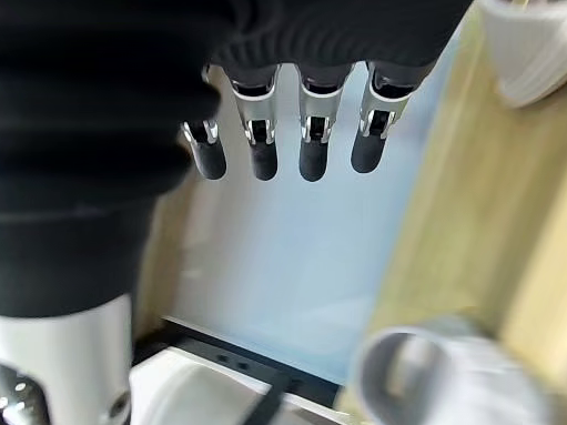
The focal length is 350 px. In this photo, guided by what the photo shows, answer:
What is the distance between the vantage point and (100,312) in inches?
2.50

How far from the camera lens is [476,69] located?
404 mm

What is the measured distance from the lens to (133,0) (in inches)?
1.83

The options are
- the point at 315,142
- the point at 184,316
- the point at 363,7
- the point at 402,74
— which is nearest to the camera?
the point at 363,7

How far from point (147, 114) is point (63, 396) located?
0.05 m

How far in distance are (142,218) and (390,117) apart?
0.12 meters

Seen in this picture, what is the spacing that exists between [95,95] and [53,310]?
0.04 m

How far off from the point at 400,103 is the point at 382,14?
74 millimetres

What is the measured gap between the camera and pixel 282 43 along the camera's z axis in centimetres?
7.3

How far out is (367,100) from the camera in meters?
0.14

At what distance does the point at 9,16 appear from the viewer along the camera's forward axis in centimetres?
4.2

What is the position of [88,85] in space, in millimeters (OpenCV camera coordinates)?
(-26, -17, 49)

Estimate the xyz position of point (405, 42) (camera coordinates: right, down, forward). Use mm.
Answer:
(26, -36, 77)

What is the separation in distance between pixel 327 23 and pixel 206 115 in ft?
0.10

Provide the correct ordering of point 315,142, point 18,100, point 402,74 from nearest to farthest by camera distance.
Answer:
point 18,100 → point 402,74 → point 315,142

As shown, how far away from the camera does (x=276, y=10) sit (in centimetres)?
6.1

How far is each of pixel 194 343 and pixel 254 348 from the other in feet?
0.35

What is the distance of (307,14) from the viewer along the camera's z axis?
66mm

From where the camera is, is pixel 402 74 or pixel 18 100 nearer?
pixel 18 100

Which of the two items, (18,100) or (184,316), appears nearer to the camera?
(18,100)

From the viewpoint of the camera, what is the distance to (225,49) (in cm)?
7.5

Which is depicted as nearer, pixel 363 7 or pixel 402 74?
pixel 363 7

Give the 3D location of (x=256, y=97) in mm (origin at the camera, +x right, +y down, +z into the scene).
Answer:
(-11, -48, 149)
